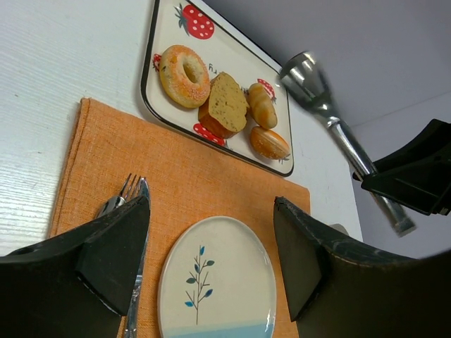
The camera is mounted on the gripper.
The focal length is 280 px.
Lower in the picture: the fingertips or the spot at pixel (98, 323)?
The spot at pixel (98, 323).

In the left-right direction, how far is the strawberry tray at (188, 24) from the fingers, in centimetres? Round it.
Left 5 centimetres.

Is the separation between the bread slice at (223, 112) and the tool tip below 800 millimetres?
Yes.

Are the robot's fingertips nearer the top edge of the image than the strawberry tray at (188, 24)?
No.

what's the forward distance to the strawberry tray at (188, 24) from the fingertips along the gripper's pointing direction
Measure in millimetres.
429 millimetres.

